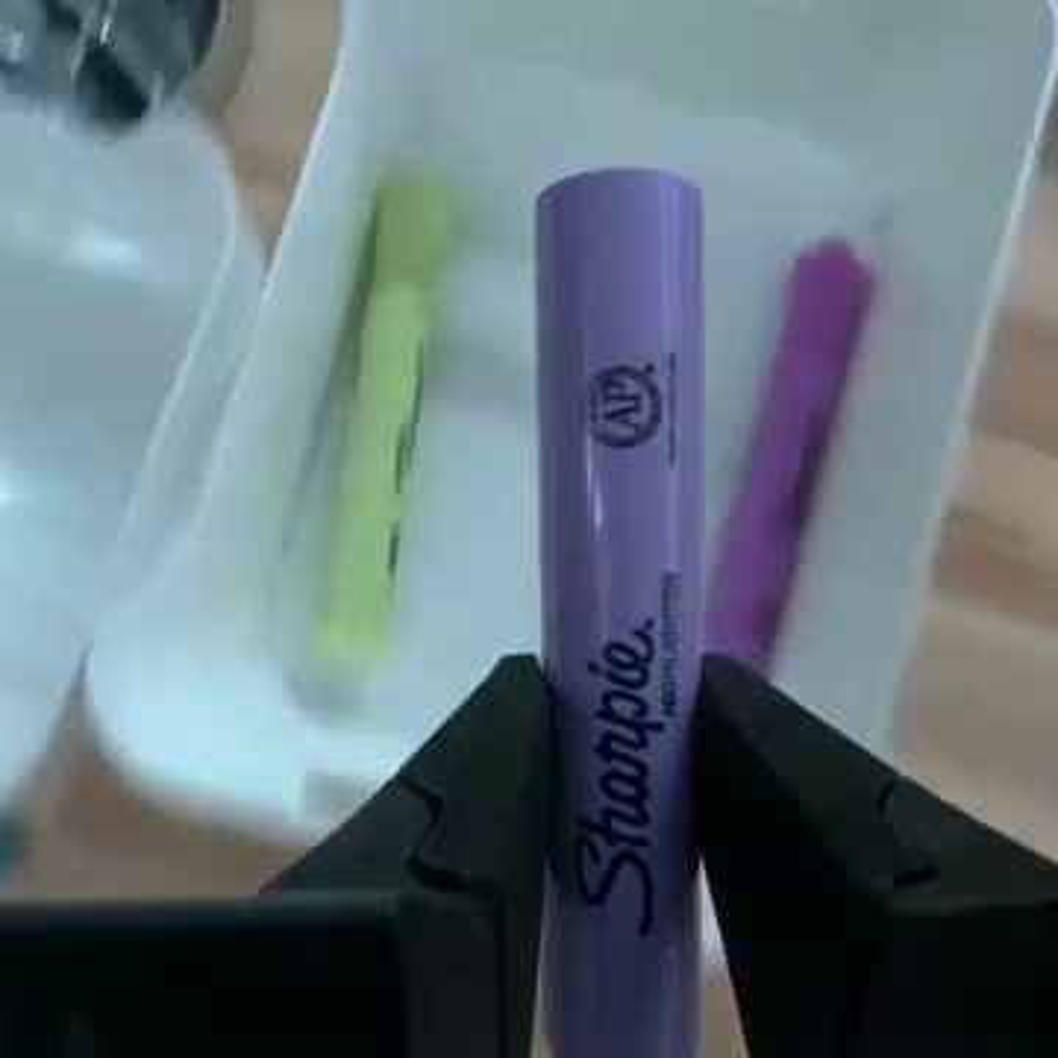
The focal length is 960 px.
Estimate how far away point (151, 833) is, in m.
0.245
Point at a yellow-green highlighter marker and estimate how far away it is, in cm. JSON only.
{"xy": [415, 207], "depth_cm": 23.6}
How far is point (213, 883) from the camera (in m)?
0.244
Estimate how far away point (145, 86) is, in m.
0.241
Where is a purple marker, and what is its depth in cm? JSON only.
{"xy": [618, 218], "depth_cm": 9.2}
